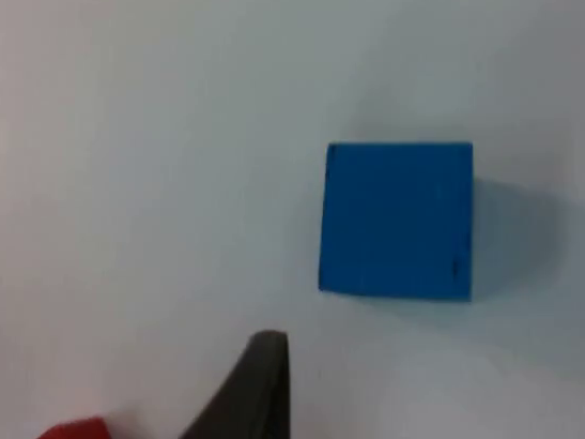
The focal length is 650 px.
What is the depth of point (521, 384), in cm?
24.9
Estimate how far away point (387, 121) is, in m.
0.287
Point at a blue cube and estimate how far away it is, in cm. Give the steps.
Pixel: (397, 222)
Endpoints: (394, 296), (397, 143)
Span in the image = sqrt((397 - 394)^2 + (296 - 143)^2) = 153 px
Actual span ≈ 5.2 cm
Depth = focal length * actual span / span in the image = 650 * 5.2 / 153 = 22.1 cm
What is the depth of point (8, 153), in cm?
33.6
